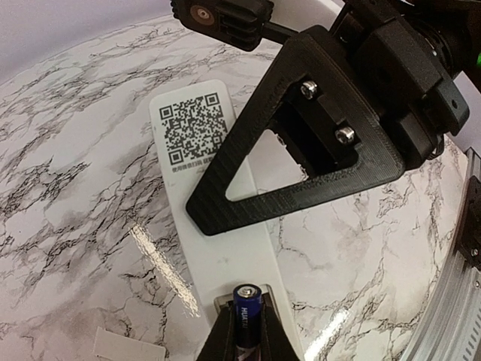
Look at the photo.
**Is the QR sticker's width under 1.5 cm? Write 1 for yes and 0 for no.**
0

